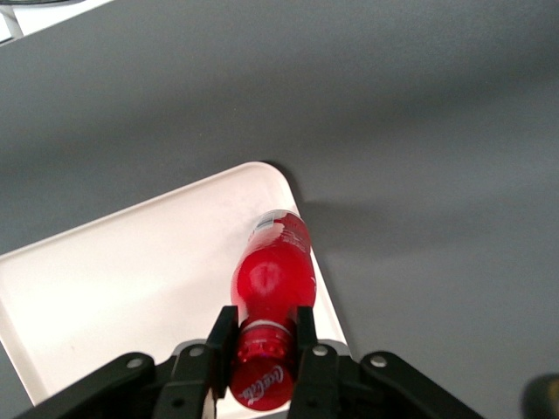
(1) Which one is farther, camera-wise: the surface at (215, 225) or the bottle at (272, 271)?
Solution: The surface at (215, 225)
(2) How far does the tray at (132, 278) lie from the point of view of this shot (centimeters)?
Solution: 36.3 centimeters
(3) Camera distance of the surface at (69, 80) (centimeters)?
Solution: 33.2 centimeters
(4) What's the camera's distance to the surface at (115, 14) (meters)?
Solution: 0.318 meters
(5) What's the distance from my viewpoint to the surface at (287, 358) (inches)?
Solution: 5.0 inches
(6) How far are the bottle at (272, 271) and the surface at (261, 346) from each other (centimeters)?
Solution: 5.7 centimeters
